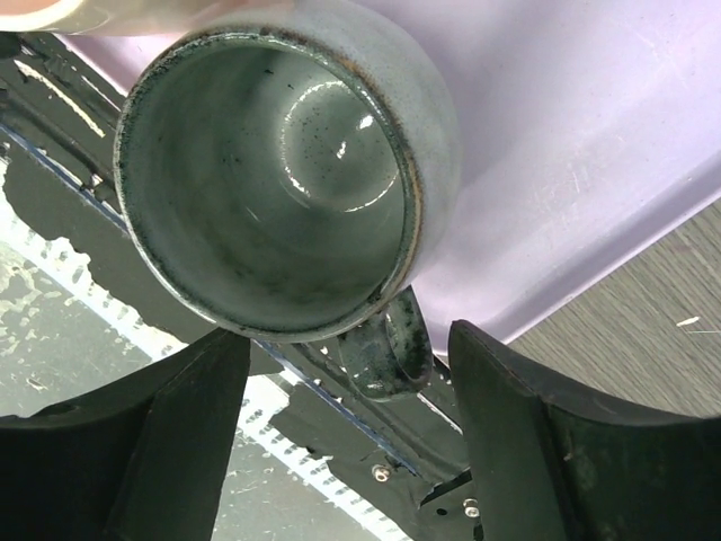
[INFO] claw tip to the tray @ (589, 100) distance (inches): 5
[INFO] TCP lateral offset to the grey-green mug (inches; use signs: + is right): -1
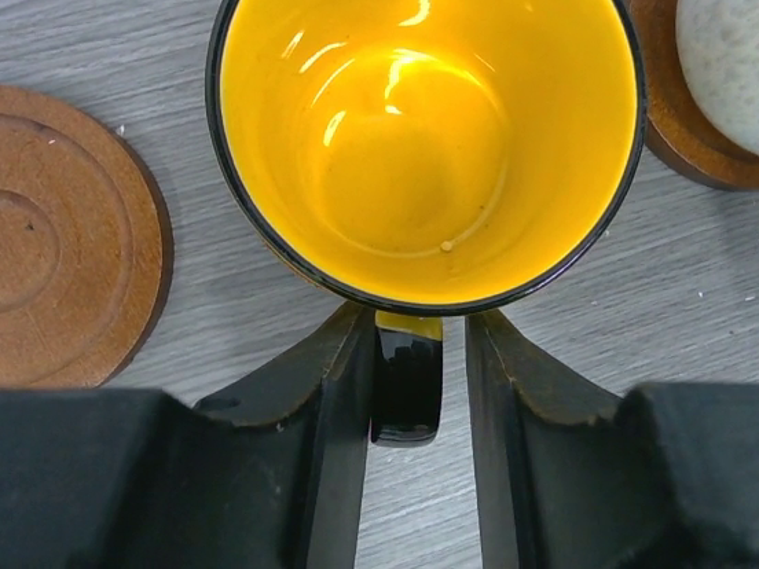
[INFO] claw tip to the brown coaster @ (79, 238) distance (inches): 5
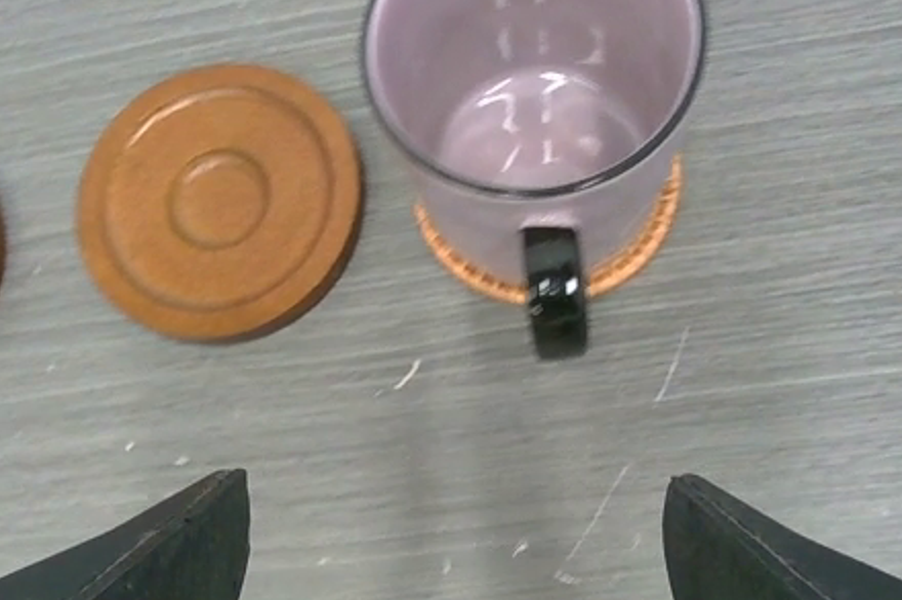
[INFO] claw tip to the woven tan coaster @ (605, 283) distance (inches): 6
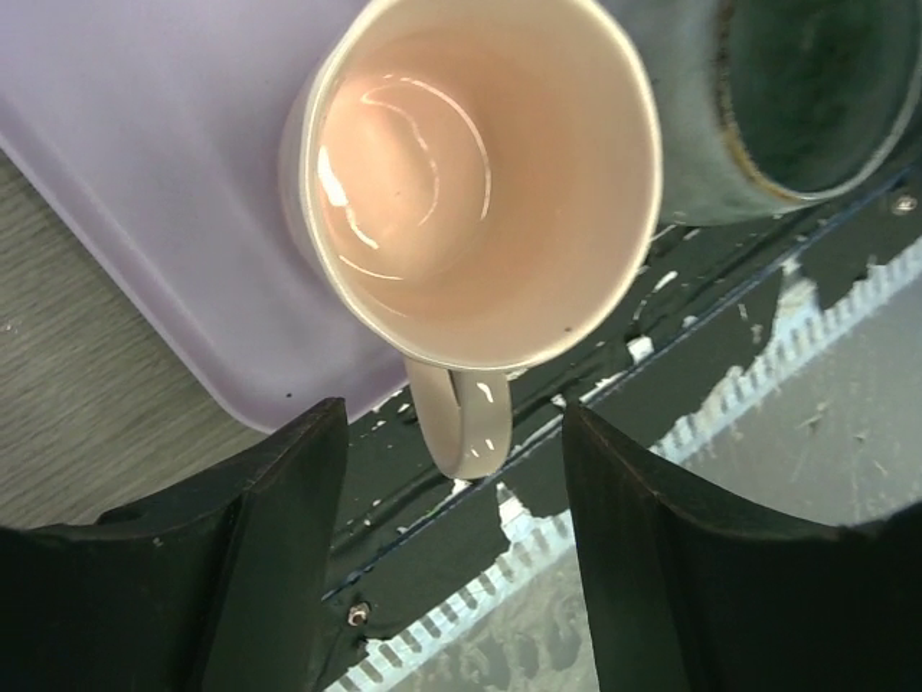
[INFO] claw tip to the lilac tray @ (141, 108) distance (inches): 5
